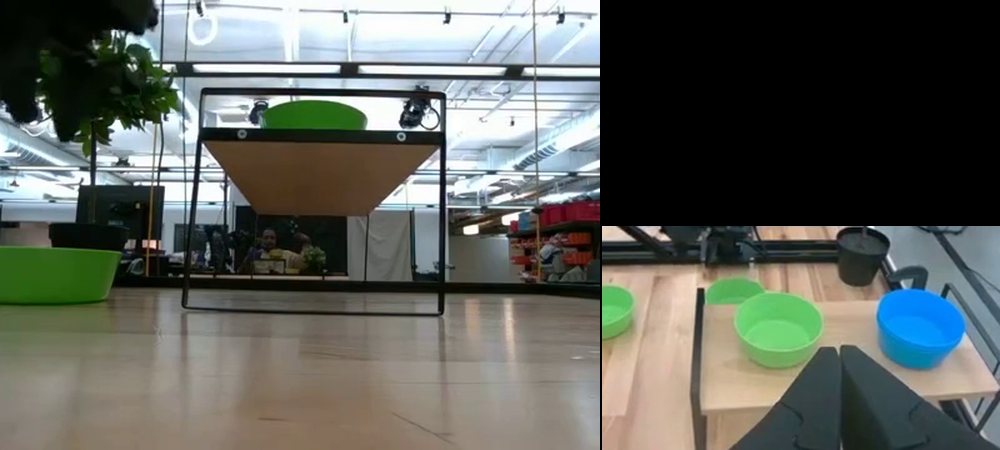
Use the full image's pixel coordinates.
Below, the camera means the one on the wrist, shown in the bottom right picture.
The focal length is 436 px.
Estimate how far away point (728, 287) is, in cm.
88.1
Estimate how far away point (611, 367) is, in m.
0.733
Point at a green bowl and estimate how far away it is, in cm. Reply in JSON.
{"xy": [779, 328], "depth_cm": 62.0}
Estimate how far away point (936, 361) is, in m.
0.578
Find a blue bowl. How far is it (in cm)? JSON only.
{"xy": [920, 326], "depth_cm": 62.6}
